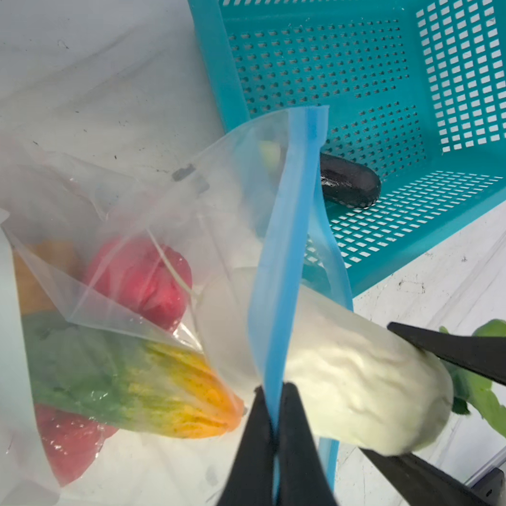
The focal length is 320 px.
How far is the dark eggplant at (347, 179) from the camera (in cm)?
29.7
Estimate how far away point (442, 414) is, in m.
0.13
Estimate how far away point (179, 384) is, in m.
0.17
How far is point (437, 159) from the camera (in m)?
0.43
